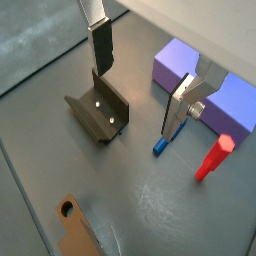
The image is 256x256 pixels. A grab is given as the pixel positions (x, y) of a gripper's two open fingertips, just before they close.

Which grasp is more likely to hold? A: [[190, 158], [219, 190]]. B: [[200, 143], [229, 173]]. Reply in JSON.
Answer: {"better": "B", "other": "misses"}

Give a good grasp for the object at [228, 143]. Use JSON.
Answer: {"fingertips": [[205, 143], [228, 169]]}

